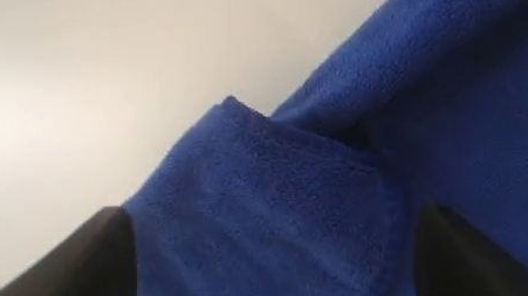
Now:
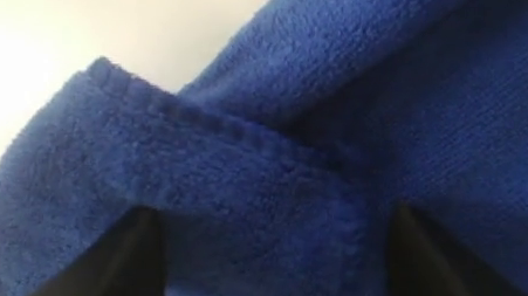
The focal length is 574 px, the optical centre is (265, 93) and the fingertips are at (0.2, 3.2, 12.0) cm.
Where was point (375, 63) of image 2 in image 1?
[409, 85]
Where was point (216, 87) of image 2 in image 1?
[304, 103]
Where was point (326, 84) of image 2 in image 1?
[380, 98]
